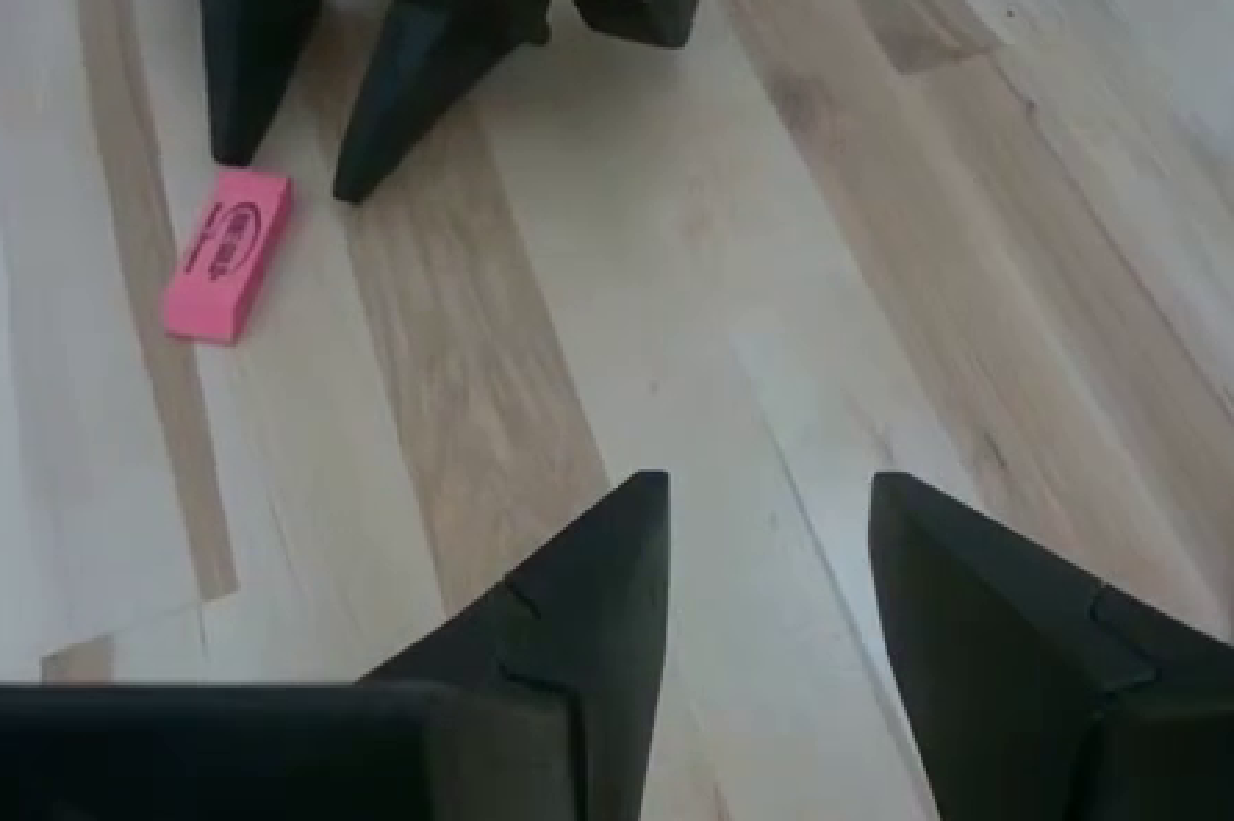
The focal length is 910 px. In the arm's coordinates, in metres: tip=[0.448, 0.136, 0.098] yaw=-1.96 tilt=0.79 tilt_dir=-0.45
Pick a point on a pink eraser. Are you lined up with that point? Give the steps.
Pink eraser: pixel (206, 300)
Going straight down, the gripper lands at: (704, 627)
Gap right in the image ≈ -0.130 m
Gap up in the image ≈ 0.080 m
Image right, in the arm's axes = (cos(yaw), sin(yaw)) = (cos(-1.96), sin(-1.96)) = (-0.379, -0.925)
Image up, in the arm's axes = (-sin(yaw), cos(yaw)) = (0.925, -0.379)
Move = gap right · image right + gap up · image up = -0.130 · (-0.379, -0.925) + 0.080 · (0.925, -0.379) = (0.123, 0.090) m
New position = tip + move = (0.448, 0.136) + (0.123, 0.090) = (0.571, 0.226) m
Distance to move = √(0.123² + 0.090²) = 0.152 m
Lined up (within 0.02 m)? 0.152 ≥ 0.02, so no
